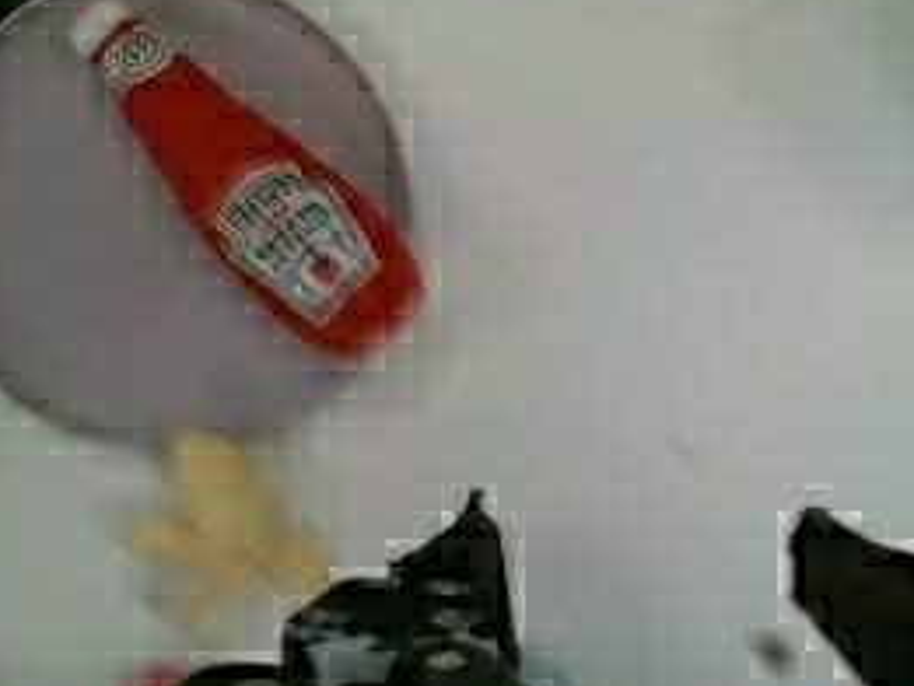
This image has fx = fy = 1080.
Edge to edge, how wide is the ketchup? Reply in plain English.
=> 59 millimetres
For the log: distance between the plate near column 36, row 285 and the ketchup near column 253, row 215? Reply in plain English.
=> Just about 122 millimetres.
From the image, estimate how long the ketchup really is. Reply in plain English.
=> It comes to about 224 millimetres.
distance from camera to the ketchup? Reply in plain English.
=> 514 millimetres.
